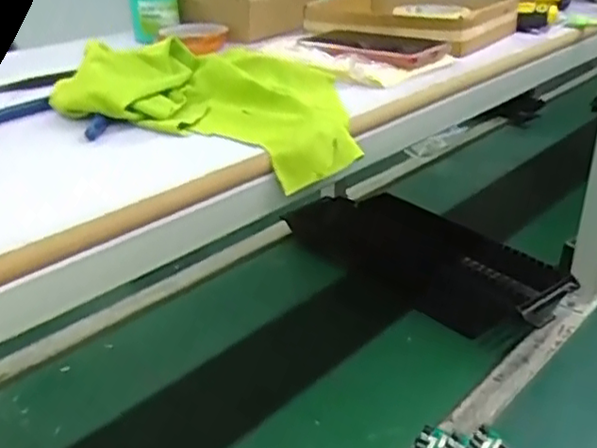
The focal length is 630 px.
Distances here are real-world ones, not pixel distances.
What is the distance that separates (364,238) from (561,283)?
367 millimetres

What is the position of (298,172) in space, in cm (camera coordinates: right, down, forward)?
(0.0, -3.7, 45.0)

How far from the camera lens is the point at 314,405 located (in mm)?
851

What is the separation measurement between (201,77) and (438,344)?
61.4 centimetres

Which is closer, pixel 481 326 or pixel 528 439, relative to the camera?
pixel 528 439

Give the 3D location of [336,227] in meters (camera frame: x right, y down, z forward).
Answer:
(0.073, 0.007, 1.229)

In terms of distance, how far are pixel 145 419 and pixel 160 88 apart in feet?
1.470

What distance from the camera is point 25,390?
928 mm

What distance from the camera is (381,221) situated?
1.141 metres

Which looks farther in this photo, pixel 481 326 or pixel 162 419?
pixel 481 326

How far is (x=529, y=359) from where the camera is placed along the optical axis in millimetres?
920

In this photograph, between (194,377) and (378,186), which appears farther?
(378,186)

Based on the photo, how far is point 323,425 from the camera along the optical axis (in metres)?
0.826

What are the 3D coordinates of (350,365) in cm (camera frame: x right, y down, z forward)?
(8.5, 23.2, 103.9)

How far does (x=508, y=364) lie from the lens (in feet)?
2.935

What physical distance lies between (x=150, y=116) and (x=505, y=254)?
67.7cm

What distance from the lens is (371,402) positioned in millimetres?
1037

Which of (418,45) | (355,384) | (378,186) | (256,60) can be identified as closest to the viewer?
(256,60)

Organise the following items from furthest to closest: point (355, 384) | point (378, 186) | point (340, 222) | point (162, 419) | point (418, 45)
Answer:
1. point (378, 186)
2. point (340, 222)
3. point (355, 384)
4. point (162, 419)
5. point (418, 45)

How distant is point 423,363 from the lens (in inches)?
39.25

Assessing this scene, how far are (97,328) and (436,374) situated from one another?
54.9 cm

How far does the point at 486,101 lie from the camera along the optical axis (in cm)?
63.6

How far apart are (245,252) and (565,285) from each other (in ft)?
1.853
